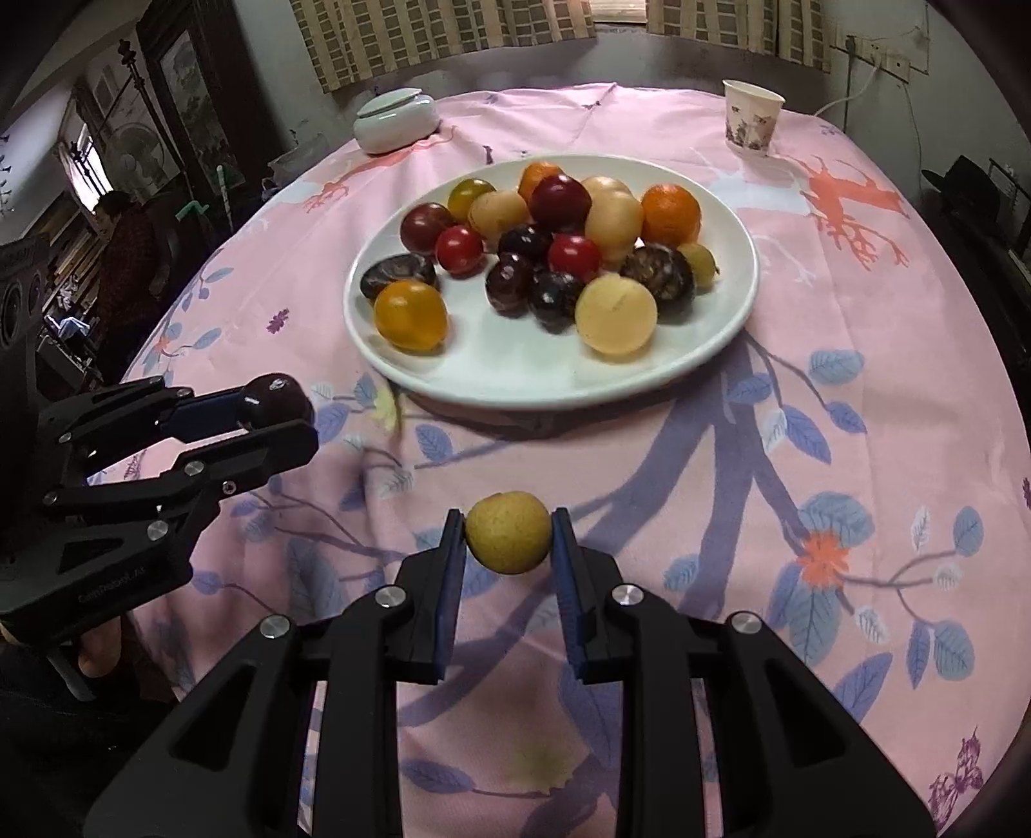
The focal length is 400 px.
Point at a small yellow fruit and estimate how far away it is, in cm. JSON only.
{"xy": [510, 525], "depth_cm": 10.5}
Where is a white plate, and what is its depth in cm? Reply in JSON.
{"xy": [491, 361], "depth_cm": 20.4}
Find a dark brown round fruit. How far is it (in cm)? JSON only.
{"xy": [406, 266], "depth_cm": 22.8}
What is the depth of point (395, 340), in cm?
20.1
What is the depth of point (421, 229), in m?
0.243
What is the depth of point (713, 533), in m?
0.143
